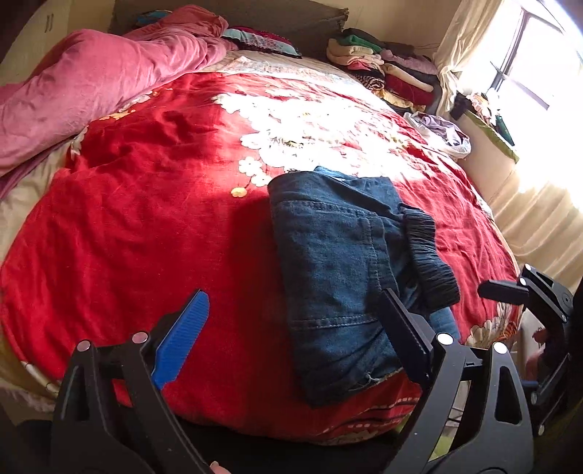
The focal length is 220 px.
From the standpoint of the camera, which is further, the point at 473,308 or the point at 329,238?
the point at 473,308

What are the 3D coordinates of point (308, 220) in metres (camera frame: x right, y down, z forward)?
(0.014, -0.010, 0.172)

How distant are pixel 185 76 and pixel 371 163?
57.9 cm

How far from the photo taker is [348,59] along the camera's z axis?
4.248 ft

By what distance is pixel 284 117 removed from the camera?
36.0cm

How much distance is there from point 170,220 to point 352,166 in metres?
0.262

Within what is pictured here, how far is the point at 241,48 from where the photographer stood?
1.148 meters

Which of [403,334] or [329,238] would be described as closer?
[403,334]

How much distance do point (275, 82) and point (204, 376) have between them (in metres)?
0.690

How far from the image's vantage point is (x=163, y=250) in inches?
6.47

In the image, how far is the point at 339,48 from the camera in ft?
4.453

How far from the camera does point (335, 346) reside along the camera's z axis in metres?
0.129

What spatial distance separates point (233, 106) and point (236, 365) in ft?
1.177

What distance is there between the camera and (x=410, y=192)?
334 mm

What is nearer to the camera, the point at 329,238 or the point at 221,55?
the point at 329,238

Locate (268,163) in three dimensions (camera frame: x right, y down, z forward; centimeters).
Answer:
(-2.8, -8.6, 26.8)

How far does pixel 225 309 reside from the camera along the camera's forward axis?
0.503 feet

